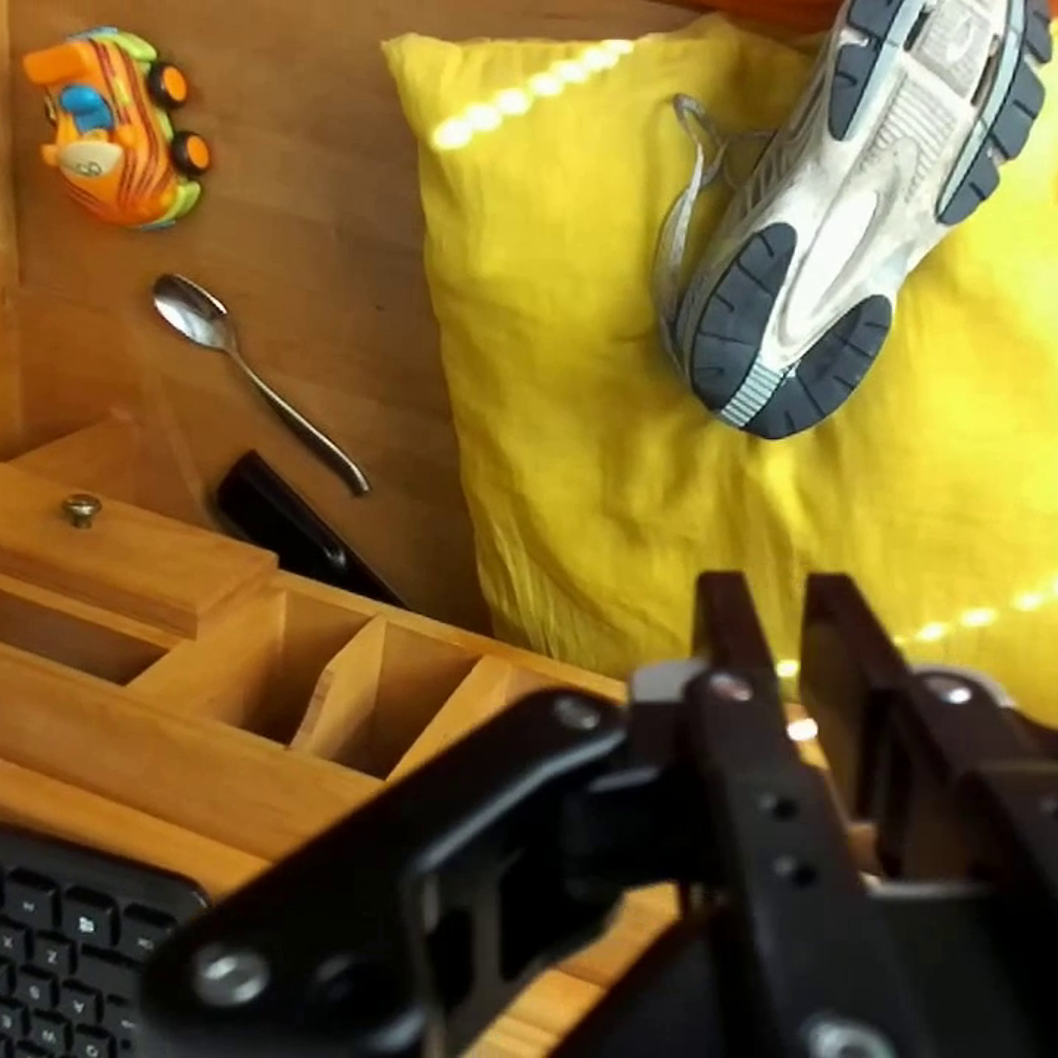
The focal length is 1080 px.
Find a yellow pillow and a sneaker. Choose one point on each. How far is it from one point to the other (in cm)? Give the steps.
Yellow pillow: at (967, 490), depth ≈ 54.8 cm
Sneaker: at (895, 141), depth ≈ 46.6 cm
Difference in the image plane ≈ 15.9 cm
Depth difference = 54.8 − 46.6 = 8.2 cm
Distance = √(difference in the image plane² + depth difference²) = √(15.9² + 8.2²) = 17.9 cm
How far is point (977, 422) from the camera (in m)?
0.53
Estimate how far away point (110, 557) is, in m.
0.61
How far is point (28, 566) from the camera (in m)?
0.60
